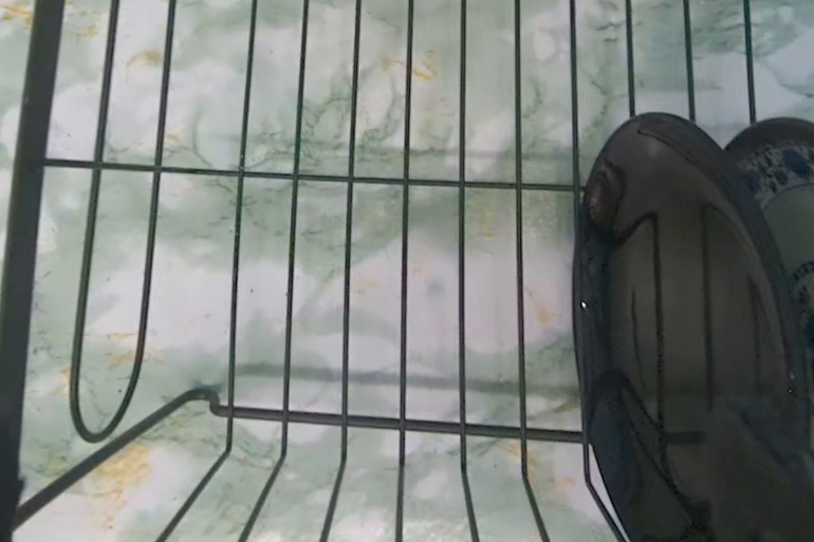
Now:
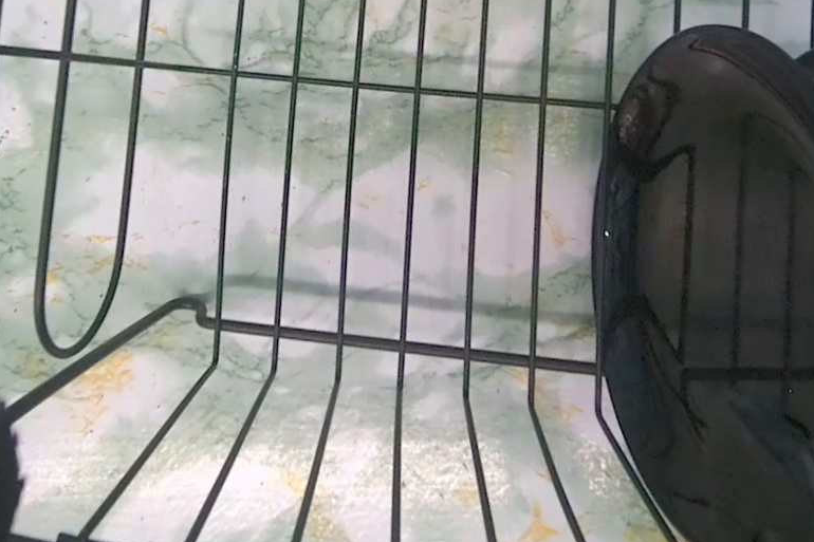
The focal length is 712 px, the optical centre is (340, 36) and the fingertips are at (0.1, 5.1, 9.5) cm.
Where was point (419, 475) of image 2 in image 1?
out of view
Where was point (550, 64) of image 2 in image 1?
[523, 153]
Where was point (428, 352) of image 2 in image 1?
[427, 429]
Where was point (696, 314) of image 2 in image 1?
[671, 379]
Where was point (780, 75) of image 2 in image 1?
[705, 154]
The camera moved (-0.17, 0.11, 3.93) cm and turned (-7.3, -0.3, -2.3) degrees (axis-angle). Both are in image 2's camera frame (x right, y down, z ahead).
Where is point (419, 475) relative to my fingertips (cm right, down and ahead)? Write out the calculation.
In image 1: out of view, so can't triangulate
Depth ≈ 30.3 cm
Right of the camera ≈ 3.3 cm
Down from the camera ≈ 17.5 cm
From the fingertips = (right, down, depth) − fingertips = (3.3, 17.5, 30.3) − (0.1, 5.1, 9.5) = (3.2, 12.4, 20.8) cm
Between the fingers? no
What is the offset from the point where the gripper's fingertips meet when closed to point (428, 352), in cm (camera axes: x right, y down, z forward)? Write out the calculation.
In image 1: (427, 429)
Lens distortion: small, but non-square pixels can throw off triangulation
Depth ≈ 30.1 cm
Right of the camera ≈ 3.7 cm
Down from the camera ≈ 12.5 cm
From the fingertips = (right, down, depth) − fingertips = (3.7, 12.5, 30.1) − (0.1, 5.1, 9.5) = (3.6, 7.4, 20.6) cm
Between the fingers? no
